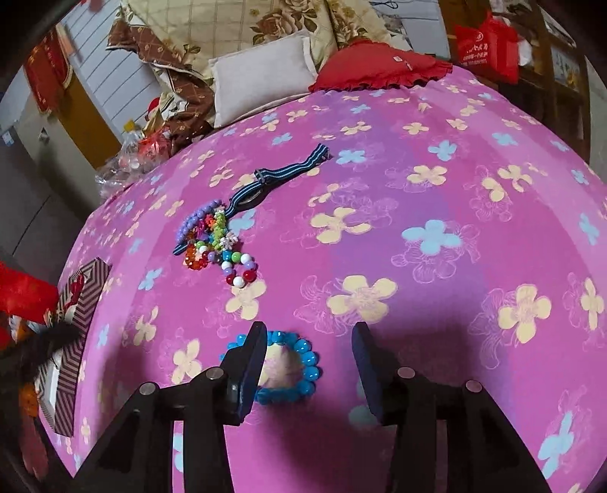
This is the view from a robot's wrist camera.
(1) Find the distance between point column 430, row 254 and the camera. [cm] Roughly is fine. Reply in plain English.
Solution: Point column 430, row 254 sits 15 cm from the camera.
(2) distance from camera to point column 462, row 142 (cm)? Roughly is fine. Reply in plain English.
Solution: In camera coordinates, point column 462, row 142 has a depth of 21 cm.
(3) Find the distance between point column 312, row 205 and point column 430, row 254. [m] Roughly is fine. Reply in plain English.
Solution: Point column 312, row 205 and point column 430, row 254 sit about 0.12 m from each other.
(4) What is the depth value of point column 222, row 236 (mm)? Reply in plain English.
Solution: Point column 222, row 236 is at a depth of 216 mm.
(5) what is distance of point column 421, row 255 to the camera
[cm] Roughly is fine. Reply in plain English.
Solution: Looking through the camera, point column 421, row 255 is about 15 cm away.
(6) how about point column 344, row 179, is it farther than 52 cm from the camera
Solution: No.
